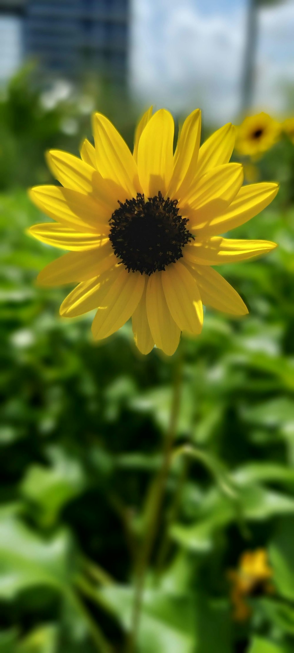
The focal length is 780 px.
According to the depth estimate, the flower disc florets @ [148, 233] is 20.3 centimeters from the camera.
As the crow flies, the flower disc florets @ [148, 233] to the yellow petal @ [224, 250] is 2.8 centimeters.
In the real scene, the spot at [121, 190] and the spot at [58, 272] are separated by 2.9 centimeters, point to point.
